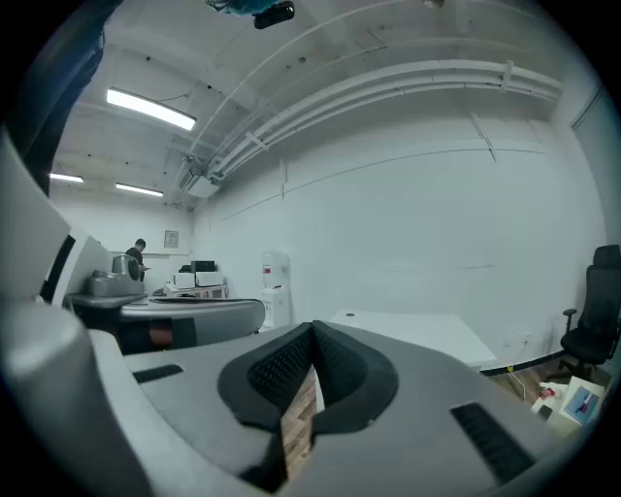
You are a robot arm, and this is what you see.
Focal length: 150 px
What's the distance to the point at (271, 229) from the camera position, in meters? Roughly 2.027 m
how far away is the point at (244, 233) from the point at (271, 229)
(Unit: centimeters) Roughly 69.7 cm
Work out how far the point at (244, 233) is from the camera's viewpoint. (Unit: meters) Roughly 2.388 m
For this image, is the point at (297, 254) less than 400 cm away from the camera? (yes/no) Yes
